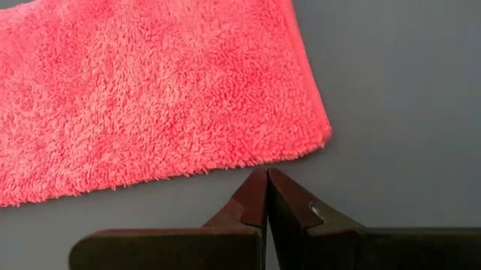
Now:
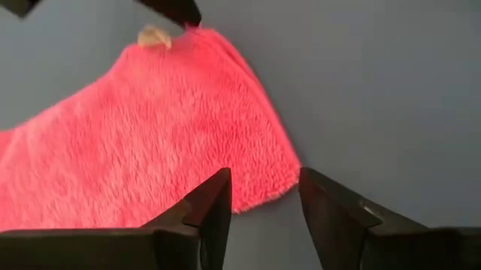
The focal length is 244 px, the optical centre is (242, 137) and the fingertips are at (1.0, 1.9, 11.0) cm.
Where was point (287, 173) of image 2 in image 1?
[314, 133]
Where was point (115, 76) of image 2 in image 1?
out of view
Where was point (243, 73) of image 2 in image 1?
[287, 13]
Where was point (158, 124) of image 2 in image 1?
[163, 48]
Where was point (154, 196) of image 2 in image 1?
[143, 130]
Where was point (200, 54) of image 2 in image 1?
out of view
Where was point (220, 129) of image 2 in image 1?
[242, 69]
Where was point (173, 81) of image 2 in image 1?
[198, 5]
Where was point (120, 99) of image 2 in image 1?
[120, 11]
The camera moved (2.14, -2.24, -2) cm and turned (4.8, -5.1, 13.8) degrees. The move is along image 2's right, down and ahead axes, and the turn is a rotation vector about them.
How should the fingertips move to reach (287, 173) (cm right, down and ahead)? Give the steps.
In image 1: (314, 133)
Lens distortion: small
With the camera's turn undone = (314, 133) rotated by (-4.8, 5.1, -13.8) degrees = (337, 133)
Disparity in x = 337 − 287 = 50 px
Pixels from centre = 337 − 242 = 95 px
Depth = (focal length × move right − pixels from centre × move ahead) / disparity = (244 × 2.14 − 95 × (-2)) / 50 = (522.16 − (-190)) / 50 = 712.16 / 50 = 14.2 cm
Right of the camera = (x − centre x) × depth / focal length = (287 − 242) × 14.2 / 244 = 2.6 cm
Down from the camera = (y − centre y) × depth / focal length = (173 − 137) × 14.2 / 244 = 2.1 cm
From the fingertips = (right, down, depth) − fingertips = (2.6, 2.1, 14.2) − (1.0, 1.9, 11.0) = (1.6, 0.2, 3.2) cm
Is that point where the fingertips would close? no
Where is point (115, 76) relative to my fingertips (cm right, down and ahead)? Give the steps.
In image 1: out of view, so can't triangulate
Estimated depth ≈ 19.7 cm
Right of the camera ≈ -10.4 cm
Down from the camera ≈ -5.0 cm
From the fingertips = (right, down, depth) − fingertips = (-10.4, -5.0, 19.7) − (1.0, 1.9, 11.0) = (-11.4, -6.9, 8.7) cm
Is that point where the fingertips would close? no
